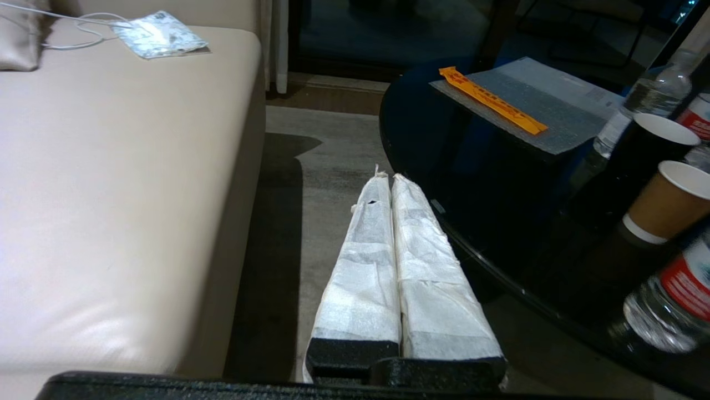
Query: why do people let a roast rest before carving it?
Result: resting helps the meat hold on to its juices when it's cut.
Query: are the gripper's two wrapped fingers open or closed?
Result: closed, or nearly so
Query: Say which is nearer to the lens: pixel (277, 239) or pixel (658, 42).
Result: pixel (277, 239)
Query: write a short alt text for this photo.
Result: a white-taped gripper between a light sofa and a black table with drinks on it.
Query: Okay, the round black table at (482, 184) versus the sofa at (127, 184): which one's closer to the camera?
Result: the sofa
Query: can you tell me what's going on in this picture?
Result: a gripper with two fingers wrapped in white tape points down between a beige sofa and a dark round table holding cups, bottles and a flat grey item with an orange strip.
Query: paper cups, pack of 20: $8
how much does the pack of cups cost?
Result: $8
